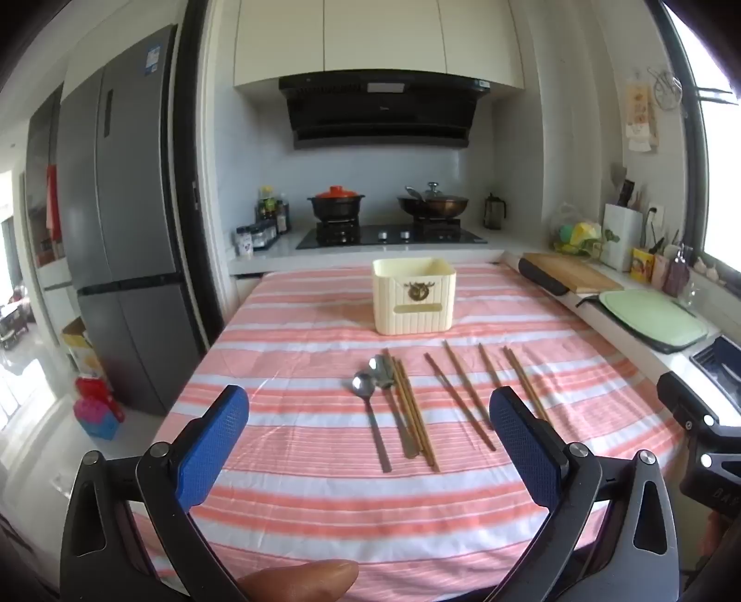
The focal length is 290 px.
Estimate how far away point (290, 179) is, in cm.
135.2
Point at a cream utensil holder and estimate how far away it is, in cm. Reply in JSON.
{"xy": [412, 291], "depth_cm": 53.7}
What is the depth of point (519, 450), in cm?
8.1
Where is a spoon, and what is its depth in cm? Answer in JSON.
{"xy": [364, 385], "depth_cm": 42.2}
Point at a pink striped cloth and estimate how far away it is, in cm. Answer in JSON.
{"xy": [302, 490], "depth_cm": 26.9}
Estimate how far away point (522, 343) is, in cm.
51.7
